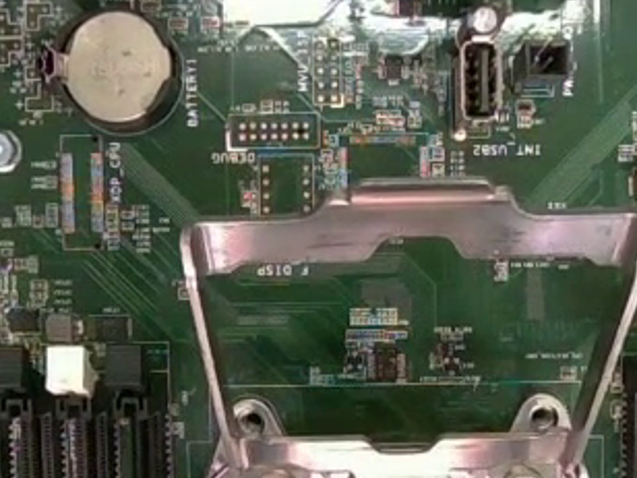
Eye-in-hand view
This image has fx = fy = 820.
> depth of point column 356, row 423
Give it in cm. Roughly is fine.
16 centimeters
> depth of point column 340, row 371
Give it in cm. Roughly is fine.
16 centimeters
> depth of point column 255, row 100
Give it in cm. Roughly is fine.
16 centimeters
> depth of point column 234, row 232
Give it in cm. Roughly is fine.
13 centimeters
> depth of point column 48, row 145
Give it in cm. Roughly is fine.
16 centimeters
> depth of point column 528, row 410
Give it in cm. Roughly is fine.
15 centimeters
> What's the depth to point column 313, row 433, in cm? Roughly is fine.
16 centimeters
